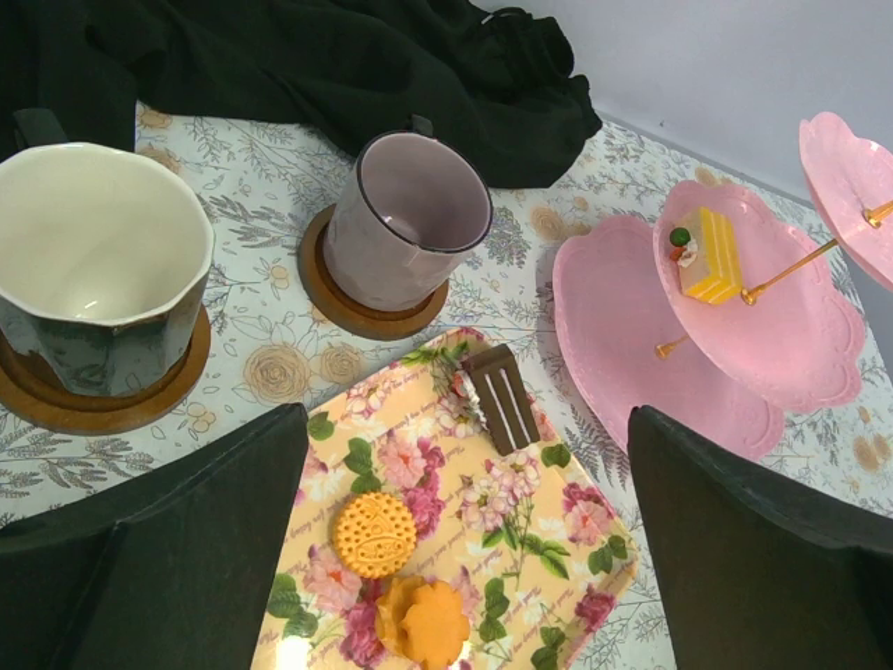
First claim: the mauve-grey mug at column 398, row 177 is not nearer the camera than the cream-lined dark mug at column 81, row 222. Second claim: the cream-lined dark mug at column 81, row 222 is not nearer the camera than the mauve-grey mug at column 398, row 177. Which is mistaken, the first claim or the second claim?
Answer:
The second claim
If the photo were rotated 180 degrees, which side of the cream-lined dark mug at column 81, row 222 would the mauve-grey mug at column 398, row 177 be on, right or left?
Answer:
Left
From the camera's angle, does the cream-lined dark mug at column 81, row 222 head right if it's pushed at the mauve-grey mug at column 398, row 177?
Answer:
Yes
